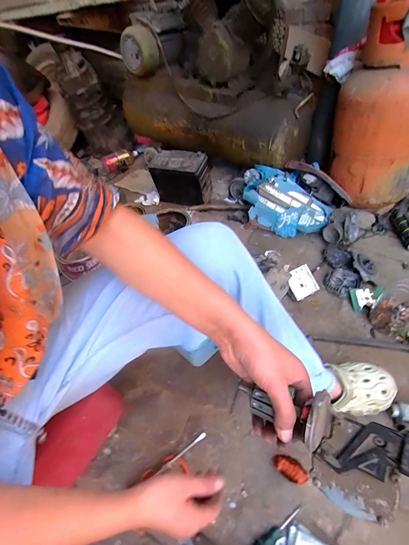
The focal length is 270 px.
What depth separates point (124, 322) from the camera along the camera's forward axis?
386mm

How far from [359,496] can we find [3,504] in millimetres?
336

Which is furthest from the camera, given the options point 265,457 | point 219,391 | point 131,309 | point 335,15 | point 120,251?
point 335,15

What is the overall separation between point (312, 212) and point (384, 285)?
1.129ft

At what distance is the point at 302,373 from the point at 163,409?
0.468 metres

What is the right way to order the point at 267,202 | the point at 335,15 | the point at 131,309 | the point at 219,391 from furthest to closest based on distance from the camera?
the point at 335,15 → the point at 267,202 → the point at 219,391 → the point at 131,309

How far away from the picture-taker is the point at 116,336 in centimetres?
38.5

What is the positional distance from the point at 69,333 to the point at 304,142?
1.287m

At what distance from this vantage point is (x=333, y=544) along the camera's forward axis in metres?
0.461

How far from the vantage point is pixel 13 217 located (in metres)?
0.243

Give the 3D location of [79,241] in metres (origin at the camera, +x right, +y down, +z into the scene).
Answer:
(-0.146, -0.036, 0.311)

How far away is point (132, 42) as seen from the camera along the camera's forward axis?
1092mm

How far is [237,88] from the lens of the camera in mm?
1087

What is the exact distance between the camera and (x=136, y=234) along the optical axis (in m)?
0.324

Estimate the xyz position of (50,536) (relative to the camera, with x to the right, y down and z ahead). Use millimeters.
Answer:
(-153, 262, 264)

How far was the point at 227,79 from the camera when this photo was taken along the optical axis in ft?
3.537

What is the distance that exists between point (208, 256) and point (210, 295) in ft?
0.380

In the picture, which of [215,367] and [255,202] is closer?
[215,367]

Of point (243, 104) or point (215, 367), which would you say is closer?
point (215, 367)

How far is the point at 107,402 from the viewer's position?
508 mm

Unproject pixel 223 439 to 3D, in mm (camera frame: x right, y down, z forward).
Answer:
(42, 370, 588)

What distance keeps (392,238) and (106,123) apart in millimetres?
1544

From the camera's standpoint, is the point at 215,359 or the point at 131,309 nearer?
the point at 131,309
